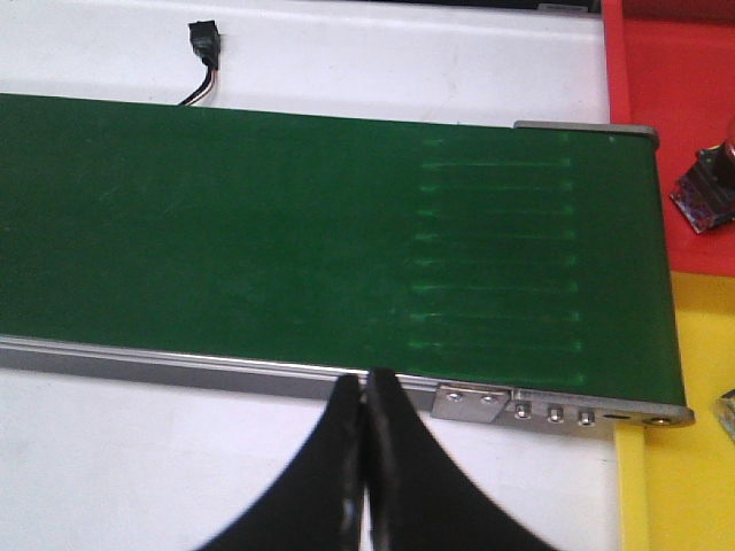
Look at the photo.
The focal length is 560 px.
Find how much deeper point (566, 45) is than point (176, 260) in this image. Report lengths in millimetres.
143 mm
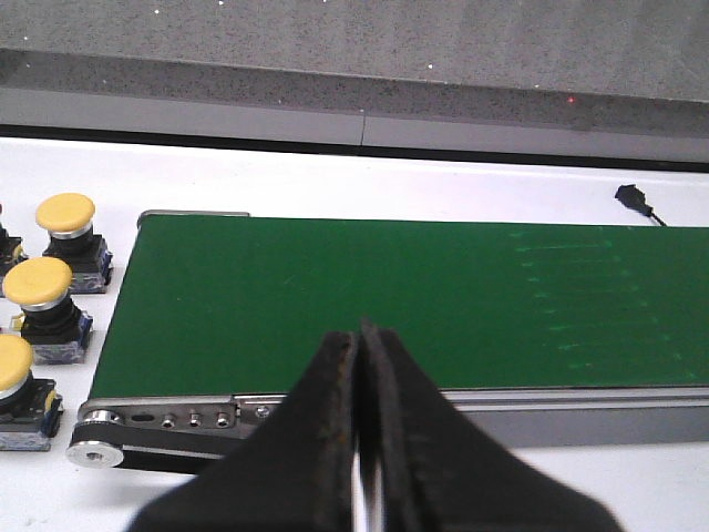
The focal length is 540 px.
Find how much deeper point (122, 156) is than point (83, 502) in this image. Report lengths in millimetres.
236 mm
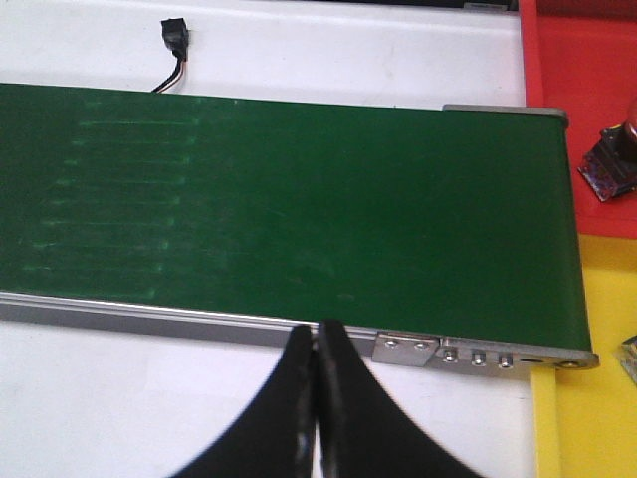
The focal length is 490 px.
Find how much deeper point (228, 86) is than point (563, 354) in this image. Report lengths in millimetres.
176 mm
